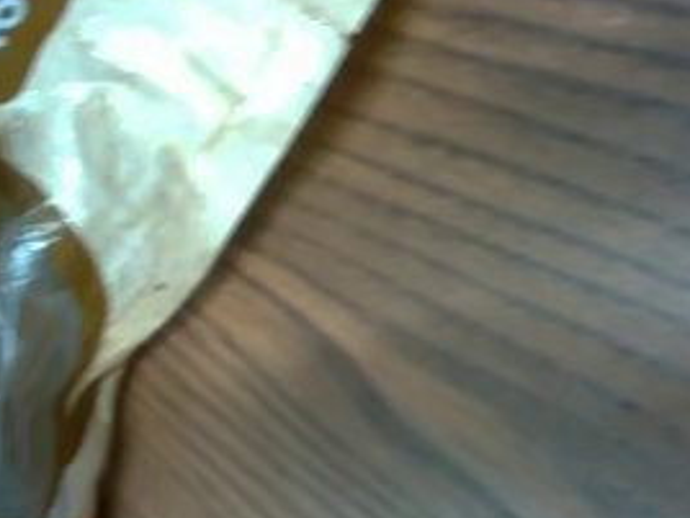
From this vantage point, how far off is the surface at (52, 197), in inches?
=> 5.6 inches
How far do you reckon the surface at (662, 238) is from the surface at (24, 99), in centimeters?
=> 10.4 centimeters
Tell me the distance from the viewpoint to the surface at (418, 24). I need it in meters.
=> 0.147 meters
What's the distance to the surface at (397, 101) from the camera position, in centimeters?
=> 15.0 centimeters
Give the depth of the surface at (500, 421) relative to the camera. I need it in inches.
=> 5.7 inches
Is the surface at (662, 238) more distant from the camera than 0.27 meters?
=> No
